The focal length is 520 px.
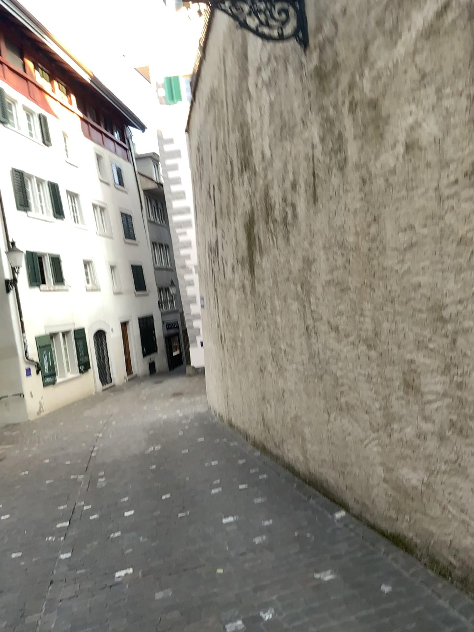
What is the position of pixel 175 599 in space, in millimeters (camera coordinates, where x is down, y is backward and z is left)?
(1635, -2943, 341)

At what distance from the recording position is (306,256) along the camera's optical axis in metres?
4.26

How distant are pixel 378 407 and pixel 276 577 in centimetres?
114

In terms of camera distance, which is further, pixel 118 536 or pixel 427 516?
pixel 118 536

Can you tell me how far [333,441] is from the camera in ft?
13.2

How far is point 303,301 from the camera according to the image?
4.45 m

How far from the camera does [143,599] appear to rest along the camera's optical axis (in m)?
3.04

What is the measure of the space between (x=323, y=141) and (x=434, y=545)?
8.41 ft

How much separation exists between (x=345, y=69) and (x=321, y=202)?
3.00 feet

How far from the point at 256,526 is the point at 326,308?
1.70m

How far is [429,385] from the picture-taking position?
2.54 meters

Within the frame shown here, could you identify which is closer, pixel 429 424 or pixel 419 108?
pixel 419 108

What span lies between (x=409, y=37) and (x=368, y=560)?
2.73 m

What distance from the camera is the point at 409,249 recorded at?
2539 mm

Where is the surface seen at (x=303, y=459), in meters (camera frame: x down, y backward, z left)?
(1.38, -4.80, -0.62)

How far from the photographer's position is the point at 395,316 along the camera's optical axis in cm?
279

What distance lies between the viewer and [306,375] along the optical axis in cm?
453

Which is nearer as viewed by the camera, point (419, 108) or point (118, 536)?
point (419, 108)

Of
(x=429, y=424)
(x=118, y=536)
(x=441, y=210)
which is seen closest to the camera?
(x=441, y=210)

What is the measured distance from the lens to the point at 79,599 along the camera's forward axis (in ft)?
10.6

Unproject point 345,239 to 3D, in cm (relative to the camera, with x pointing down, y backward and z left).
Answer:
(-44, -334, -70)

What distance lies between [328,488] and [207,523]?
1005mm

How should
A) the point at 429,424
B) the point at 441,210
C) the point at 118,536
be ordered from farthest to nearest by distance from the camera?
the point at 118,536
the point at 429,424
the point at 441,210
